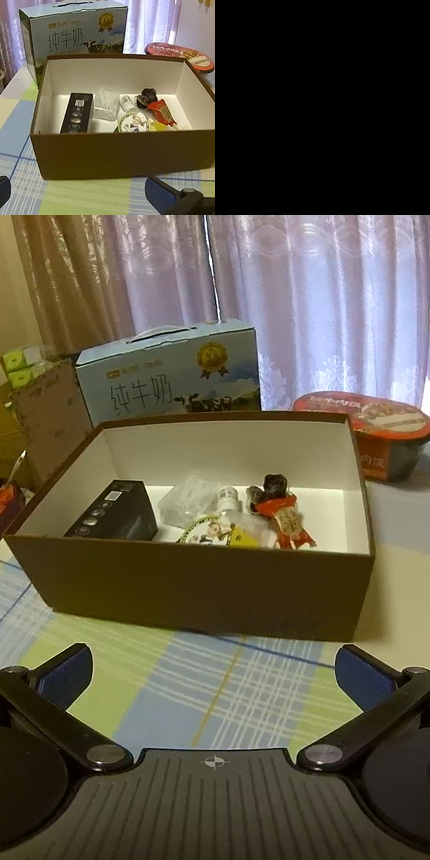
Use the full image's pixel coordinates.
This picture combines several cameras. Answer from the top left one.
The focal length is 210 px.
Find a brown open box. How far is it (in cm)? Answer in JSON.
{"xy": [126, 153], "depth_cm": 30.9}
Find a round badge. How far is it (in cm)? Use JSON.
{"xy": [132, 122], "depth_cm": 40.4}
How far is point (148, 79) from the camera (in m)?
0.49
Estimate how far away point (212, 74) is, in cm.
60.1
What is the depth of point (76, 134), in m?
0.28
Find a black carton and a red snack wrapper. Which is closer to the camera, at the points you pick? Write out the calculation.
Black carton: pixel (78, 115), depth ~ 35.7 cm
Red snack wrapper: pixel (162, 114), depth ~ 42.7 cm
Comparison: 35.7 < 42.7
Closer to the camera: black carton
